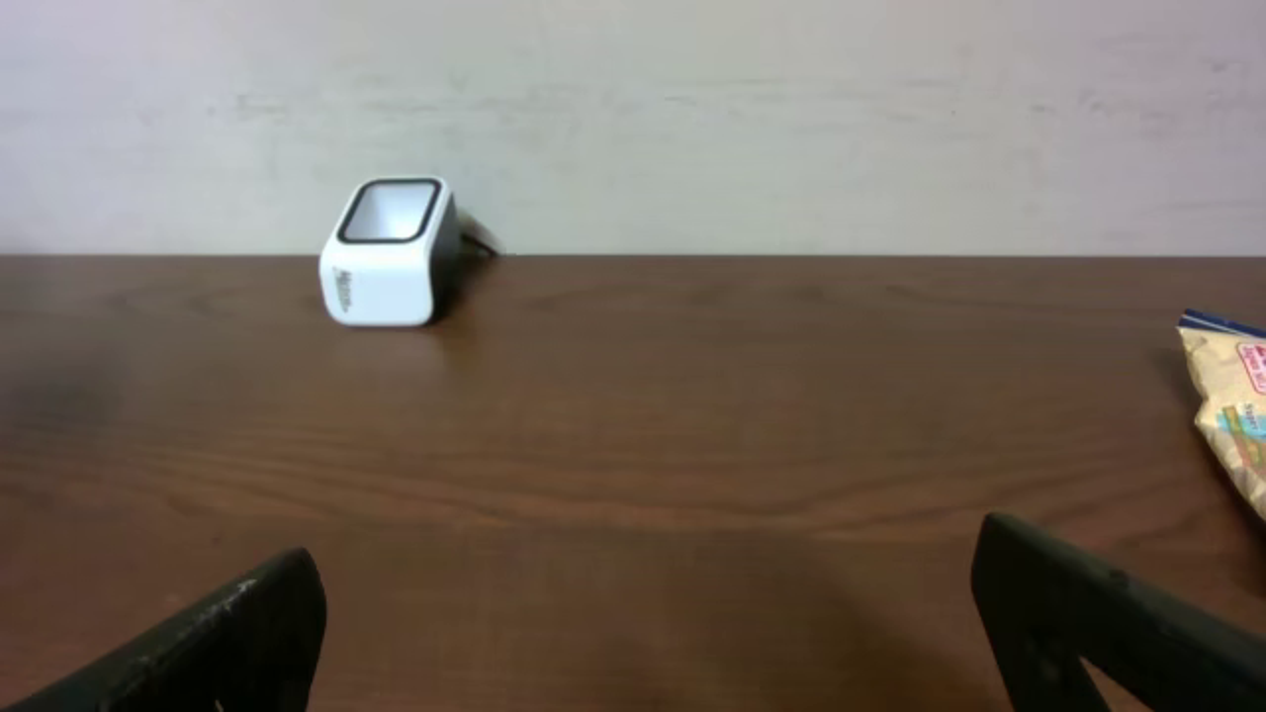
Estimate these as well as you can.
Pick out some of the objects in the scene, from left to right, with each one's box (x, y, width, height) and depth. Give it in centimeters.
1. white box device: [318, 176, 143, 150], 48.3 cm
2. beige snack bag: [1179, 326, 87, 192], 36.7 cm

